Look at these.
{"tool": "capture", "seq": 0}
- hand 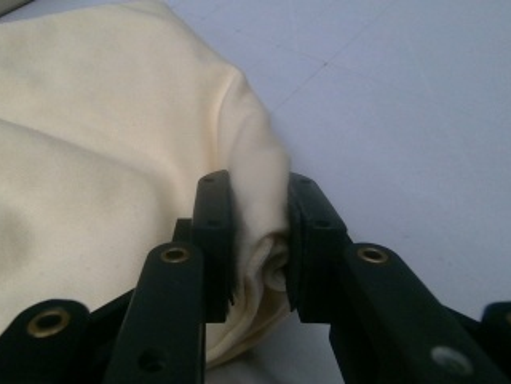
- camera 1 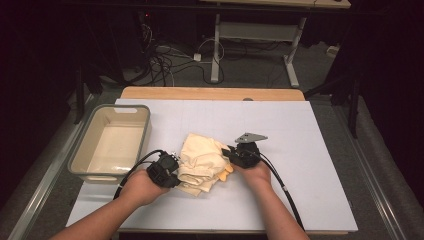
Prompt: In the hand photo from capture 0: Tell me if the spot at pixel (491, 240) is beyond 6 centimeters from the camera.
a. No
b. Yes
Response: b

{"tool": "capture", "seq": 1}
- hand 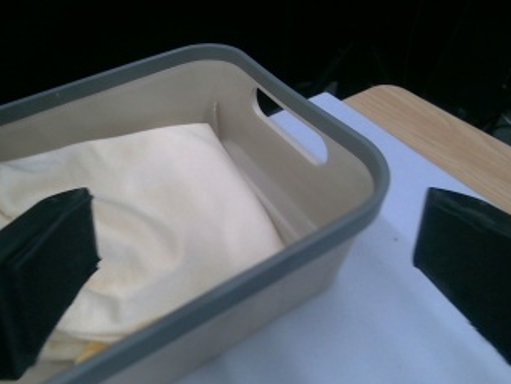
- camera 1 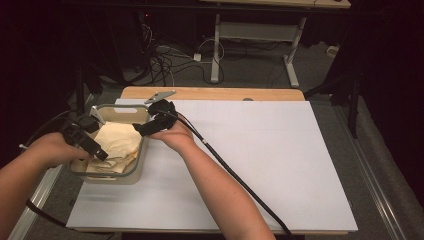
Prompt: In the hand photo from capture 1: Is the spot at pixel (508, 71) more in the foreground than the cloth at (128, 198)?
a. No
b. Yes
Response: a

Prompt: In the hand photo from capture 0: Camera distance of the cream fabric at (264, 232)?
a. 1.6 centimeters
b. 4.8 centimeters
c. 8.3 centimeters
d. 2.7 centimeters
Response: c

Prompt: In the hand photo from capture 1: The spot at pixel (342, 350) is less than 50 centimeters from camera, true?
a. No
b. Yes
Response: b

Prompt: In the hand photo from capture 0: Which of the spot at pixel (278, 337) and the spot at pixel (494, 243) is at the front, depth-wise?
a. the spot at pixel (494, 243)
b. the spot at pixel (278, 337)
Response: b

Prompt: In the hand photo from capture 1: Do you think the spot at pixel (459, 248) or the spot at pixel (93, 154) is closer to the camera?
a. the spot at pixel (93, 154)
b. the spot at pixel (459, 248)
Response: b

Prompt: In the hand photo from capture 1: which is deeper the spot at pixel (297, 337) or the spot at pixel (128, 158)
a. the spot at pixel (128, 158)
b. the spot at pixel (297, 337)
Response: a

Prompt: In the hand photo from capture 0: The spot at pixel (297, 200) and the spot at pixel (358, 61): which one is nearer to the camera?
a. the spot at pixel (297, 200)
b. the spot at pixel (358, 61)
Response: a

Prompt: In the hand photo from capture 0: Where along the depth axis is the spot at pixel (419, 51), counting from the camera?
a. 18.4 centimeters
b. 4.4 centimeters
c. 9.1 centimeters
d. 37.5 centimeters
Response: a

